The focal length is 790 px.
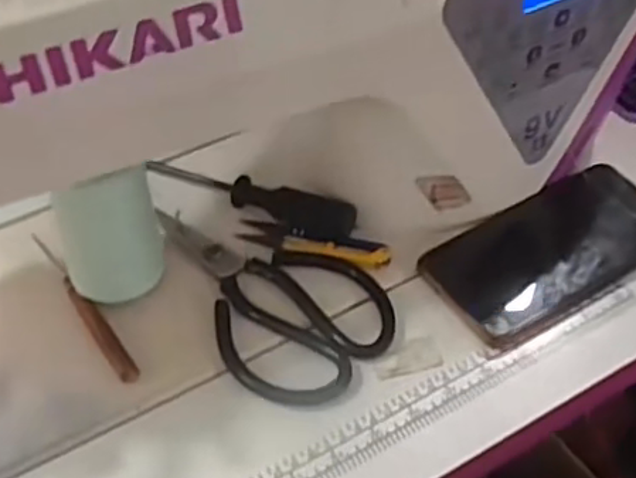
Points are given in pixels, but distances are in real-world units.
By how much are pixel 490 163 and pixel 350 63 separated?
0.440 ft

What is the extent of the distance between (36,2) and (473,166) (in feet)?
0.92

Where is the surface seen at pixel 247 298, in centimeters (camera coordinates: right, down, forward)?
(-4.3, 3.6, 47.9)

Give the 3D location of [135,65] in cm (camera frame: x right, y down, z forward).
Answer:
(-7.8, -7.4, 33.3)

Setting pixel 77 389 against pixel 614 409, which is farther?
pixel 614 409

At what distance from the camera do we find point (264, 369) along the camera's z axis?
44.8 cm

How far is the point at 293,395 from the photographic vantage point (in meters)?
0.44

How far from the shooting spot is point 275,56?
375mm

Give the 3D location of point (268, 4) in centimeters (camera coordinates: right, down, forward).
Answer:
(-2.3, -10.5, 35.6)

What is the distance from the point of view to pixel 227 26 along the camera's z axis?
346 mm

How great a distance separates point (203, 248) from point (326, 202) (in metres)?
0.09

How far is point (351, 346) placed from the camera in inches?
18.16

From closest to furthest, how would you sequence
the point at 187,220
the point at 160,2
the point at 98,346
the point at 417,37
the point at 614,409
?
the point at 160,2, the point at 417,37, the point at 98,346, the point at 187,220, the point at 614,409

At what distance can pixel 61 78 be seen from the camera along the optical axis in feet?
1.05

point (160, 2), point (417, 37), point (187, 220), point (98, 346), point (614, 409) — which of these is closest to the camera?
point (160, 2)

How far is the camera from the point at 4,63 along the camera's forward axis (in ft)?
1.01

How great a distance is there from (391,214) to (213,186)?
0.13m

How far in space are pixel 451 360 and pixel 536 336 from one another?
55 millimetres

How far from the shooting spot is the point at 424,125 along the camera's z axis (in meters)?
0.45

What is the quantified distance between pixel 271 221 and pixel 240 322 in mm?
88

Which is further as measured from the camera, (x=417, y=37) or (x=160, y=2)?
(x=417, y=37)

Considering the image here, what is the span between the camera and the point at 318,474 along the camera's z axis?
0.42 m
